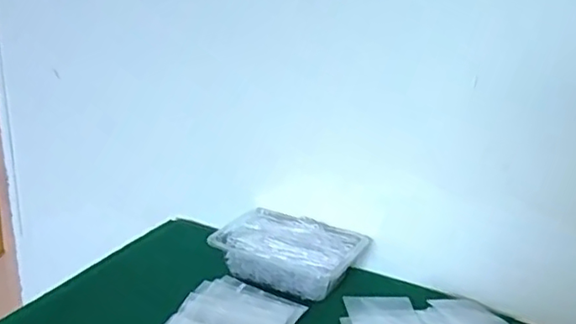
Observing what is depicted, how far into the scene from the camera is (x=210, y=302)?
709 mm

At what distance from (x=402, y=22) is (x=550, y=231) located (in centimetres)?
40.3

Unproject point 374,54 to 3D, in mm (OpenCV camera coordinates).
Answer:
(147, -181, 1038)

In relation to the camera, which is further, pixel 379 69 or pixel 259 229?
pixel 379 69

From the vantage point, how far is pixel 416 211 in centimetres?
105.7

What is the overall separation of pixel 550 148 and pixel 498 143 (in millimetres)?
78

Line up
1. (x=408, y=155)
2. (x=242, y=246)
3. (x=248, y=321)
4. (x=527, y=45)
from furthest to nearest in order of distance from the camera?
1. (x=408, y=155)
2. (x=527, y=45)
3. (x=242, y=246)
4. (x=248, y=321)

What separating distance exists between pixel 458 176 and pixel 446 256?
0.135 metres

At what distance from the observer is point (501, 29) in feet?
3.180

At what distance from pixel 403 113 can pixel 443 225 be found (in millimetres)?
201

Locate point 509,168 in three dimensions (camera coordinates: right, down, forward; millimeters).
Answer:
(355, 10, 983)

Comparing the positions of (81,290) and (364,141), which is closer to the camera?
(81,290)

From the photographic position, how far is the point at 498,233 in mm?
992

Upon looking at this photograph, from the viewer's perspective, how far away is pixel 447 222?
1.038 meters

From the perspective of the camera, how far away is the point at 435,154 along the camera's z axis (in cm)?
103.1

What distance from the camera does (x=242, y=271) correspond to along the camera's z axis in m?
0.760

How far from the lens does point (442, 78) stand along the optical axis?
101.5cm

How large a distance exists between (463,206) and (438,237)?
66 mm

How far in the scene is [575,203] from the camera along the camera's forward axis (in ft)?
3.021

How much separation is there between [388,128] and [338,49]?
0.159m

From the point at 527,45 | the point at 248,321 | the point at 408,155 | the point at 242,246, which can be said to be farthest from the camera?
the point at 408,155

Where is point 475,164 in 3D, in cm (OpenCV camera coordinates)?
(30.8, 0.3, 100.8)

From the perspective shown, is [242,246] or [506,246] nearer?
[242,246]
